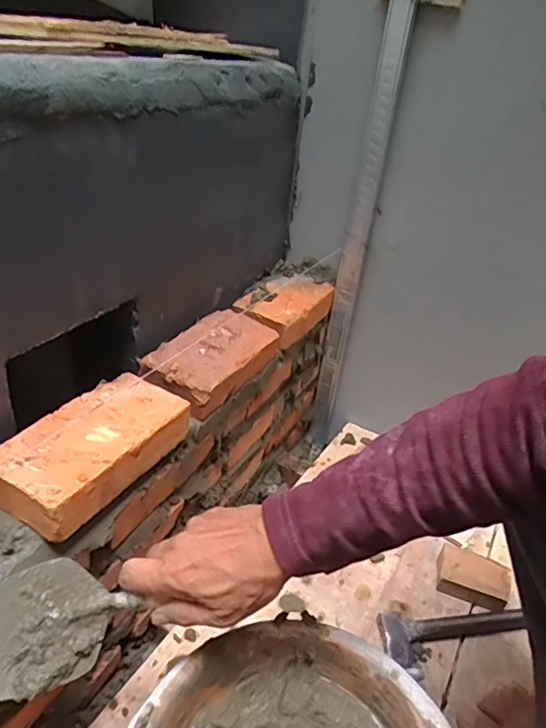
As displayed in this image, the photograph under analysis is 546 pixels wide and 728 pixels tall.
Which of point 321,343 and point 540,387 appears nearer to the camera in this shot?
point 540,387

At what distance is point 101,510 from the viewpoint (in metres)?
0.482

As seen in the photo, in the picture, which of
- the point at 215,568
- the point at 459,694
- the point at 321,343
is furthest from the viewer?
the point at 321,343

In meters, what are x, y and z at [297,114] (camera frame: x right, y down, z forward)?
(0.037, -0.371, 0.789)

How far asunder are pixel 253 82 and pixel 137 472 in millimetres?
503

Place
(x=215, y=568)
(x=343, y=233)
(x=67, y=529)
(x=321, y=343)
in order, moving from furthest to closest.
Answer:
1. (x=321, y=343)
2. (x=343, y=233)
3. (x=67, y=529)
4. (x=215, y=568)

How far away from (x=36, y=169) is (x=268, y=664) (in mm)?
471

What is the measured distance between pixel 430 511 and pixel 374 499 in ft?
0.128

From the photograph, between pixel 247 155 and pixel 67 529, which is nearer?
pixel 67 529

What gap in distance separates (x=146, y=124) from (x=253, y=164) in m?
0.232

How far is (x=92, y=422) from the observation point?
1.699 ft

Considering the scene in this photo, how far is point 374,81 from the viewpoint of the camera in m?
0.708

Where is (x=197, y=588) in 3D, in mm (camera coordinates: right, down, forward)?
(-55, 164, 387)

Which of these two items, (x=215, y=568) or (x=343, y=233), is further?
(x=343, y=233)

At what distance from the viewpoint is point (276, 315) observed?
0.766m

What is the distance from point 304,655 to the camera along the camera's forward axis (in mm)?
473

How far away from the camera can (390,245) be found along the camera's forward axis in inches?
33.32

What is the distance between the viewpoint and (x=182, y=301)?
690 millimetres

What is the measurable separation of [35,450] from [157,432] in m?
0.111

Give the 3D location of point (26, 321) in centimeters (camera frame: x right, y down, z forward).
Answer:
(-22.2, -3.8, 47.7)

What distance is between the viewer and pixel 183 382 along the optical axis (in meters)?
0.606

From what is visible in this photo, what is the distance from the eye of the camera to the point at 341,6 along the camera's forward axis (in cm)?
69.5
